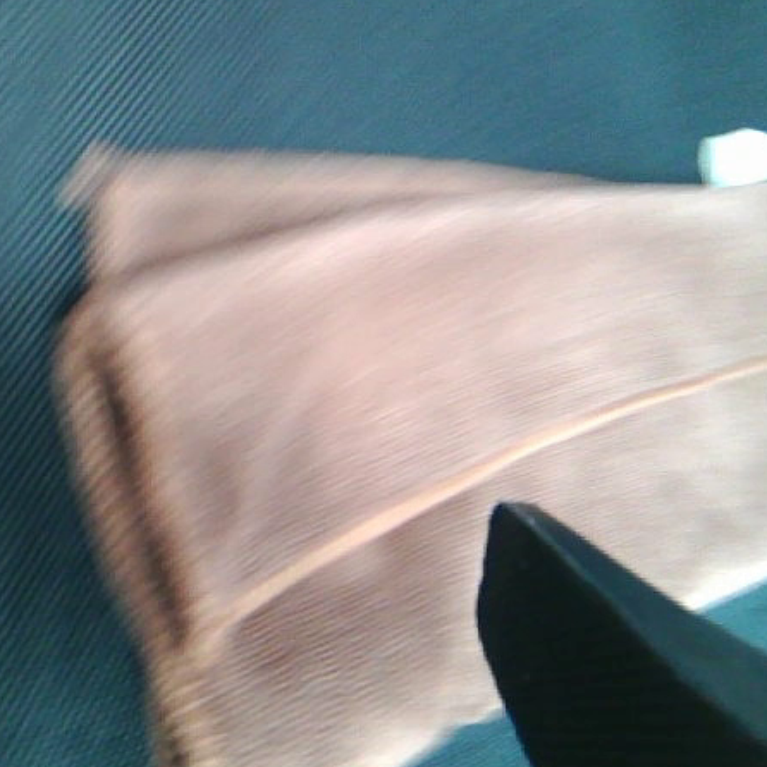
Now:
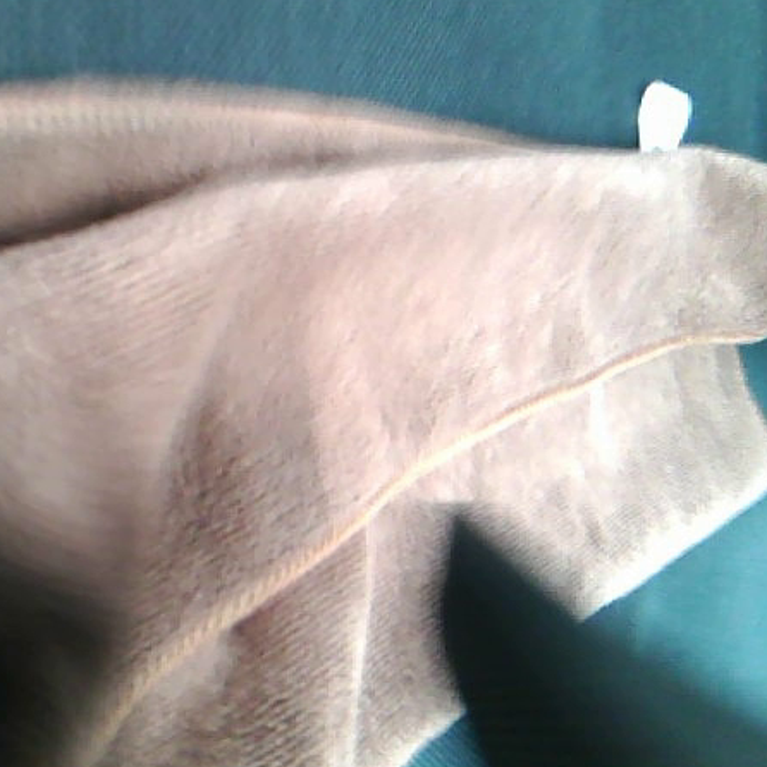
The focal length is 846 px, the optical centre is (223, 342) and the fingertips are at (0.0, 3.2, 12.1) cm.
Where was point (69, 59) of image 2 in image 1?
[274, 137]
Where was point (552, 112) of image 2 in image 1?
[634, 158]
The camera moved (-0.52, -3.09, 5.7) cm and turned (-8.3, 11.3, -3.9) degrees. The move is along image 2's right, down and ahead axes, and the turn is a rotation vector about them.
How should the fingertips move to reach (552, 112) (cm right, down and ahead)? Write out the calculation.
In image 1: (634, 158)
Lens distortion: small
Without the rotation = (634, 158) rotated by (8.3, -11.3, 3.9) degrees = (470, 66)
Disparity in x = 470 - 552 = -82 px
Pixels from centre = 470 - 223 = 247 px
Depth = (focal length · move right - pixels from centre · move ahead) / disparity = (846 · (-0.52) - 247 · 5.7) / (-82) = (-439.92 - 1407.9) / (-82) = -1847.82 / (-82) = 22.5 cm
Right of the camera = (x - centre x) · depth / focal length = (552 - 223) · 22.5 / 846 = 8.8 cm
Down from the camera = (y - centre y) · depth / focal length = (112 - 342) · 22.5 / 846 = -6.1 cm
From the fingertips = (right, down, depth) - fingertips = (8.8, -6.1, 22.5) - (0.0, 3.2, 12.1) = (8.8, -9.3, 10.4) cm
Between the fingers? no
